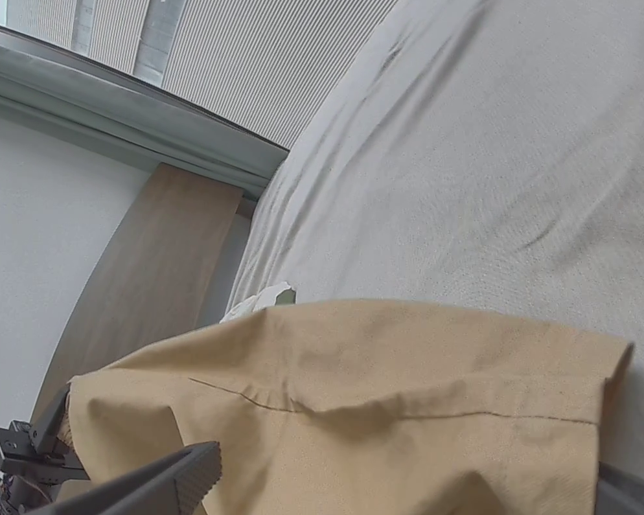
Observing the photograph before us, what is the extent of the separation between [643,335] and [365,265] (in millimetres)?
261

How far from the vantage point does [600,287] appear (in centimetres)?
11.3

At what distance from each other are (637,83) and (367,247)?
0.268 meters

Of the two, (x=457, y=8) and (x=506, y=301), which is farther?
(x=457, y=8)

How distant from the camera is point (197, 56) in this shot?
115.5 centimetres

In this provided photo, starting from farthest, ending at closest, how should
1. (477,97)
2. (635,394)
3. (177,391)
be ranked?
(477,97), (177,391), (635,394)

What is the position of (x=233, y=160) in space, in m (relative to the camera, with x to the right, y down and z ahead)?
(-0.363, -0.390, 1.348)

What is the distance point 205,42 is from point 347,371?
53.02 inches

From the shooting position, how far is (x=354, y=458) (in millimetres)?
144

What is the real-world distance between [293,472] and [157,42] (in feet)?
4.856

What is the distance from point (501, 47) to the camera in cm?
24.2

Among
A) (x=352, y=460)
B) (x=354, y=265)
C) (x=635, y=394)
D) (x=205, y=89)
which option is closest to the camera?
(x=635, y=394)

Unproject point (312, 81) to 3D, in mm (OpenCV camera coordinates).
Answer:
(-48, -649, 1177)

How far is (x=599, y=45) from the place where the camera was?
144 mm

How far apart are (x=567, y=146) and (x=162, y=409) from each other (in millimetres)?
283

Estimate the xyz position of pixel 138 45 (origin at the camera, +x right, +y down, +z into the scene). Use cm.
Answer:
(-73.6, -82.4, 113.8)

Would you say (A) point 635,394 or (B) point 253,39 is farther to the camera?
(B) point 253,39

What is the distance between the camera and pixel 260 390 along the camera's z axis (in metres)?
0.199

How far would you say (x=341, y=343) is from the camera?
0.172 meters

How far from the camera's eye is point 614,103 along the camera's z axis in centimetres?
12.7

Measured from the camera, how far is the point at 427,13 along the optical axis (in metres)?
0.473

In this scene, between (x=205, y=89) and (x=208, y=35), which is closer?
(x=208, y=35)

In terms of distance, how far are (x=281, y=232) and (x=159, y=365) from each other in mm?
561
